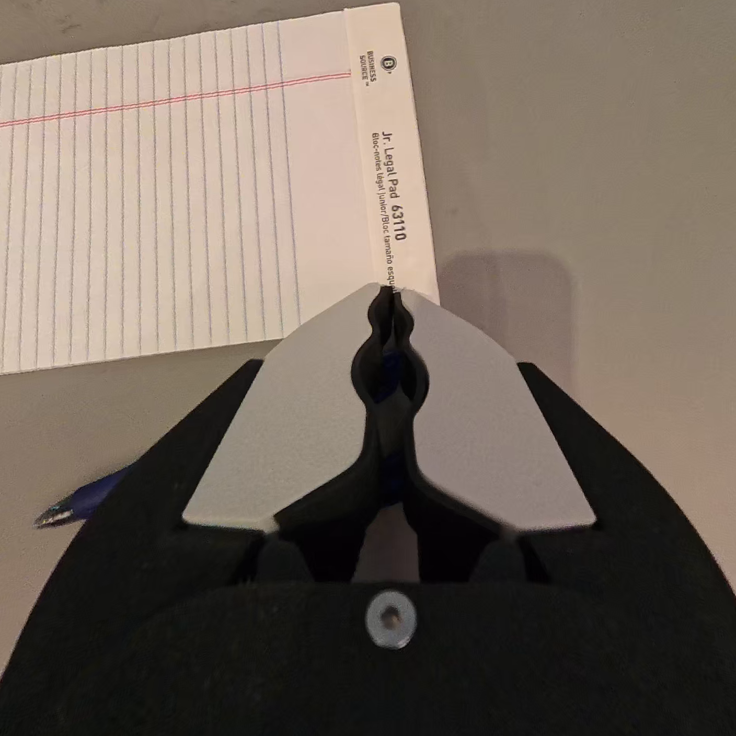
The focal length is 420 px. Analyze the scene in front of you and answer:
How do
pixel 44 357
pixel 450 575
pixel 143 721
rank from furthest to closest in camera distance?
1. pixel 44 357
2. pixel 450 575
3. pixel 143 721

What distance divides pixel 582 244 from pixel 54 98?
8.53 inches

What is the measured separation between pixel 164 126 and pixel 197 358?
0.309 feet

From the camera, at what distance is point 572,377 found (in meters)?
0.140

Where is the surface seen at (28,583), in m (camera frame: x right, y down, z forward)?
(-0.114, 0.071, 0.160)

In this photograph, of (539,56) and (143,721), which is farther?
(539,56)

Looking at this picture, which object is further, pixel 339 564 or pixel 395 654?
pixel 339 564

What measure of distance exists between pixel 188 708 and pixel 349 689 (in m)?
0.016

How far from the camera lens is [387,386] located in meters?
0.145

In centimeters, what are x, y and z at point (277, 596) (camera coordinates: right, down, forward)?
(-1.0, 2.7, 5.4)

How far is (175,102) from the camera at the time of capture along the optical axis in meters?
0.163

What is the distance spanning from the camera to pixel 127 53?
0.549ft

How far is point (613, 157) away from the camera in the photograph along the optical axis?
0.141 meters

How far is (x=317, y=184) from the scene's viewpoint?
0.505 feet

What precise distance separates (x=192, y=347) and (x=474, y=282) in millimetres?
105

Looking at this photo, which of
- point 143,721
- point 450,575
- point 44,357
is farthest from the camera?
point 44,357

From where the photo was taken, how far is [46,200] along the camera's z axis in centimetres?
16.8

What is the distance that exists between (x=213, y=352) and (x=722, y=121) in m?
0.204

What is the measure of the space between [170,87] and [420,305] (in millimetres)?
144

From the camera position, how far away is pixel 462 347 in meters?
0.098

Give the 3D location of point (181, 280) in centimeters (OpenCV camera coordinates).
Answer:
(-6.8, -3.4, 15.9)

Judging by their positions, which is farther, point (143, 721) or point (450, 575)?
point (450, 575)

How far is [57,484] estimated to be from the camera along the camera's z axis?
0.161m
